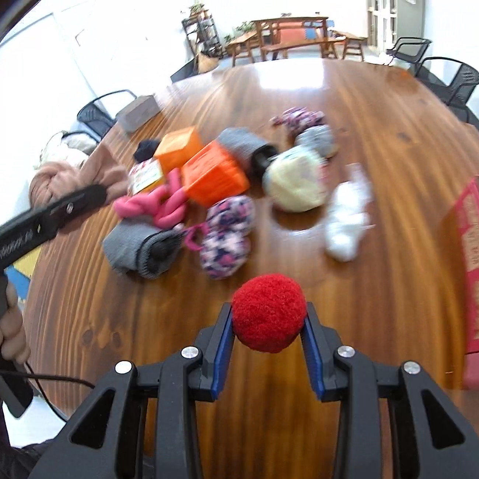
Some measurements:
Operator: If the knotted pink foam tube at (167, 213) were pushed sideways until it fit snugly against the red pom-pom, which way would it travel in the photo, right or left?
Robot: Right.
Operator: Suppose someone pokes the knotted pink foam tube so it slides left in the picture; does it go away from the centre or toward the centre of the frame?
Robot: Away from the centre.
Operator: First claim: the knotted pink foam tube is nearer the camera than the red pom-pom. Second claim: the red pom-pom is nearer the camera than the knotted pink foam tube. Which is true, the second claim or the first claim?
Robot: The second claim.
